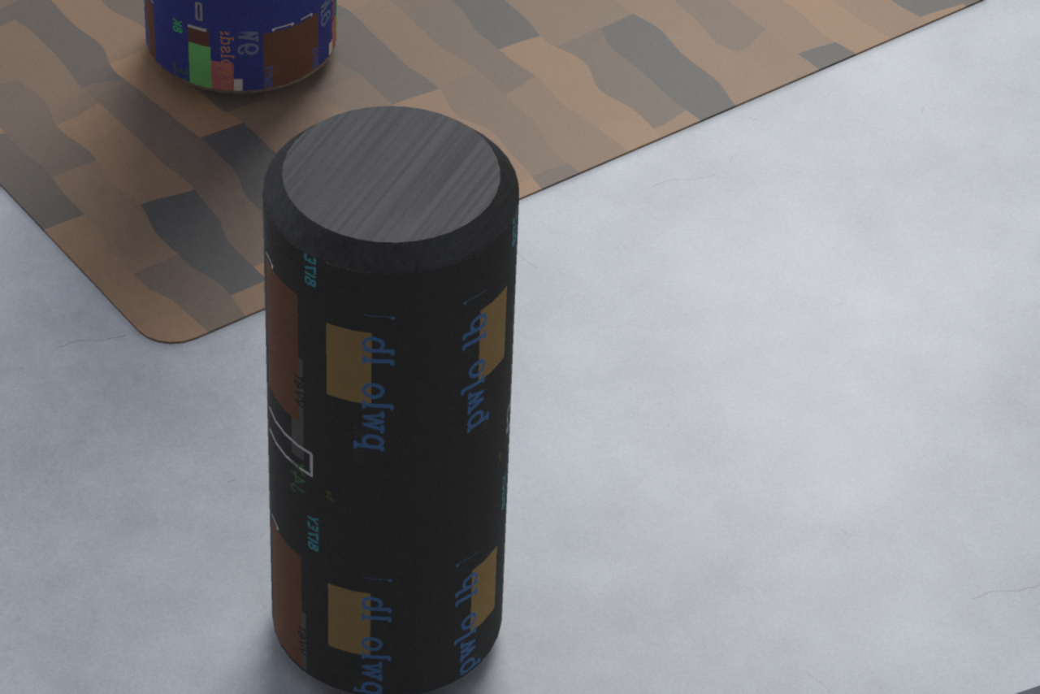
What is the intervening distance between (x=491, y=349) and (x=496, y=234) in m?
0.03

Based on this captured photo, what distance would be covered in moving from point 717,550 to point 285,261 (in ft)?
0.54

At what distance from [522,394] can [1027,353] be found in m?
0.13

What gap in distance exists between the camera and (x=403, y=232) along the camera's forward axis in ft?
2.29

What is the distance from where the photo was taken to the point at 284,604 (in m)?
0.78

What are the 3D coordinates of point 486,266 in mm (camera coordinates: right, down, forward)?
(-7, -17, 707)

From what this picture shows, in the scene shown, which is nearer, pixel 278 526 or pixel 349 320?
pixel 349 320

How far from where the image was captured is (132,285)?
88.8 centimetres

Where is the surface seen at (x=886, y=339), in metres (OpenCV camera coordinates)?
(0.094, -0.002, 0.883)

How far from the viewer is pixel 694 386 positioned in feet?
2.85

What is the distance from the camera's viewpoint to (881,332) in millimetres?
885

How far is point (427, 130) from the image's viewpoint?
2.377ft

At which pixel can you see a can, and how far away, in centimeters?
[388,396], 71.9 centimeters

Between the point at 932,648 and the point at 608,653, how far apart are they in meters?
0.07

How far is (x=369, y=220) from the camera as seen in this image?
70.2 cm

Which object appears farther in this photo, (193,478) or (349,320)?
(193,478)

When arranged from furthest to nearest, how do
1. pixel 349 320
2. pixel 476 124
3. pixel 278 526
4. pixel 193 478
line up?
pixel 476 124
pixel 193 478
pixel 278 526
pixel 349 320

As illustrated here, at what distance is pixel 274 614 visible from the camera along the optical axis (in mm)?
790
